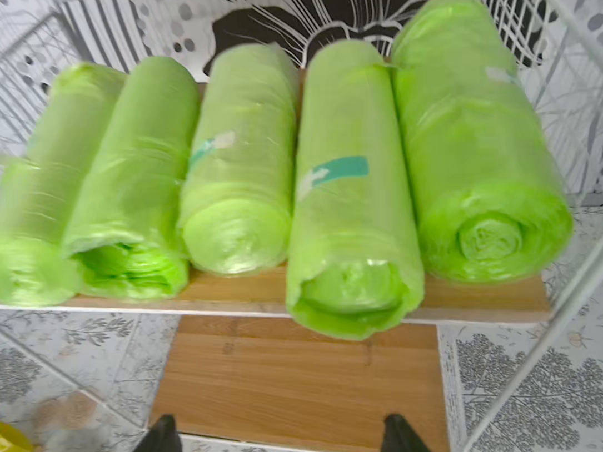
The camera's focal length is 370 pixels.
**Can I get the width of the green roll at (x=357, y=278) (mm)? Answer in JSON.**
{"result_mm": 39}

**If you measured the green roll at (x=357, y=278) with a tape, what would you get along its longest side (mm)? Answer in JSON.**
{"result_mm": 133}

